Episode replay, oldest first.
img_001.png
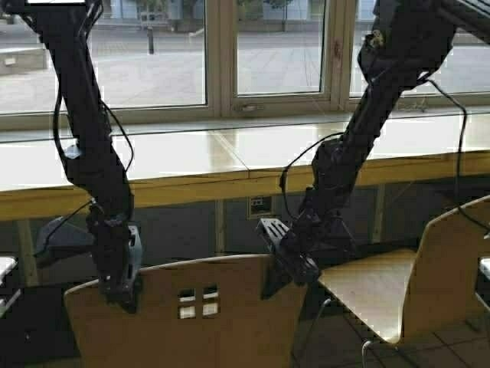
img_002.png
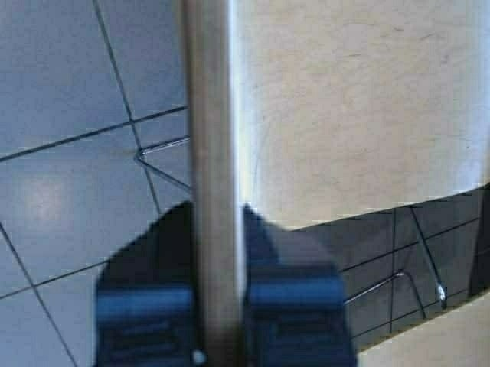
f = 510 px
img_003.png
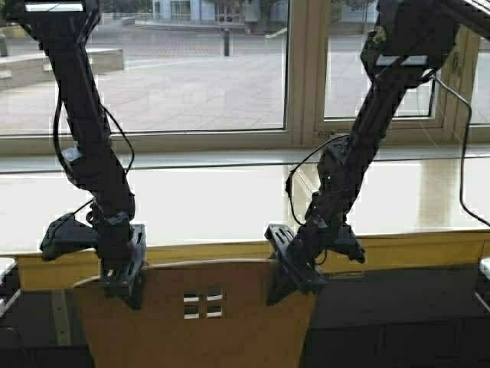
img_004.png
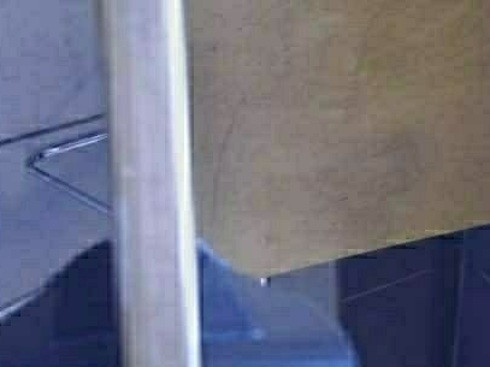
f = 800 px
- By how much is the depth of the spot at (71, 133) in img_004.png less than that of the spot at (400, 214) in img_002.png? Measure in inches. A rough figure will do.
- 9 inches
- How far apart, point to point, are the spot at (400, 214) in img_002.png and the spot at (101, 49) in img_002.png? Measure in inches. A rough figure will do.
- ~28 inches
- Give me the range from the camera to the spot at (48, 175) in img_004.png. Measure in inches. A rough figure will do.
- ~36 inches
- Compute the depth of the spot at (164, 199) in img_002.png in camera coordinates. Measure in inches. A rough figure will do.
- ~40 inches
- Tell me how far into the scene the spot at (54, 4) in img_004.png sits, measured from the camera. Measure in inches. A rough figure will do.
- ~33 inches
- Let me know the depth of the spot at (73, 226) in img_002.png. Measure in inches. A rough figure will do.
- ~38 inches
